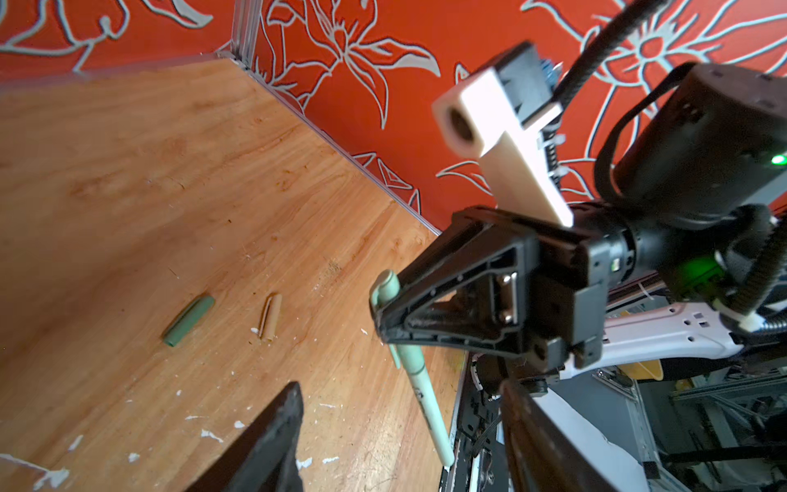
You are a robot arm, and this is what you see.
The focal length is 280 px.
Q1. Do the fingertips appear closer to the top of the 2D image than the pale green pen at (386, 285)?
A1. no

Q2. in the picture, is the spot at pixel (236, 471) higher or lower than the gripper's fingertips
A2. lower

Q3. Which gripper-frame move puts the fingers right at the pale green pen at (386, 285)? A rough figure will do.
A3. left: 1 cm; up: 0 cm; forward: 5 cm

